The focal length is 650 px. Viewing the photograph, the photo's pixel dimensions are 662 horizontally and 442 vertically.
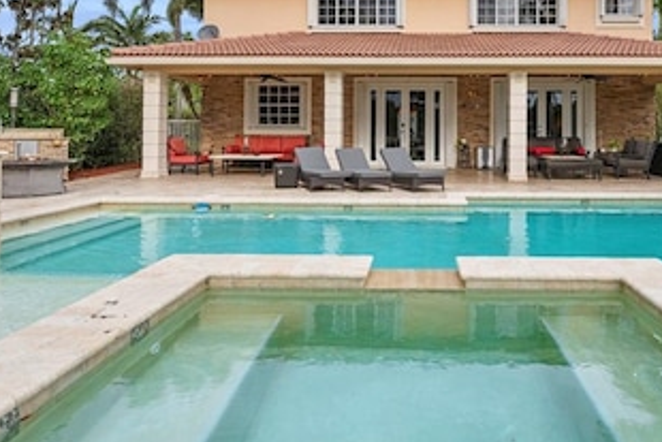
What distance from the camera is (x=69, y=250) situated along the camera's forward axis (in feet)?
32.5

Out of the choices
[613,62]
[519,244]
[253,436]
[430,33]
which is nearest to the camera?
[253,436]

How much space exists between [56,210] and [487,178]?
10.5m

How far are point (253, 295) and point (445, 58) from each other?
1075cm

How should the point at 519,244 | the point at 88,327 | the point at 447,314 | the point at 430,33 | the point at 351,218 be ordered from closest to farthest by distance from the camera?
the point at 88,327 → the point at 447,314 → the point at 519,244 → the point at 351,218 → the point at 430,33

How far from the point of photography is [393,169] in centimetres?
1539

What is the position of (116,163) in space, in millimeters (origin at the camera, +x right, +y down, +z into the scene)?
(-7064, -2058, 22999)

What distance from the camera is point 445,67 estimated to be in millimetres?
16489

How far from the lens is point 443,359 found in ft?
17.4

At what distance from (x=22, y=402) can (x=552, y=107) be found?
742 inches

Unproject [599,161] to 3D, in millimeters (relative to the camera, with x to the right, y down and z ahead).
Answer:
(7075, -1559, 16470)

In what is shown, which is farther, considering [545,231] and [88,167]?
[88,167]

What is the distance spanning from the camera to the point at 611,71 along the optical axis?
54.5 feet

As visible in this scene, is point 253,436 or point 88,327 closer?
point 253,436

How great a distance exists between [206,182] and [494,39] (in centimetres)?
920

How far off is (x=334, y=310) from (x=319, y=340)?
73cm

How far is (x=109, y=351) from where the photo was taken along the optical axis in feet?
16.6

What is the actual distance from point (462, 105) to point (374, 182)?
597 centimetres

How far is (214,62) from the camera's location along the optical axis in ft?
55.5

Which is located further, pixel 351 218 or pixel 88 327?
pixel 351 218

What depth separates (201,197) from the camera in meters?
13.7

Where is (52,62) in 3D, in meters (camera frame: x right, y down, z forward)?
(-7.73, -4.53, 19.10)

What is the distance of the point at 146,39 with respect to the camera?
39036 mm
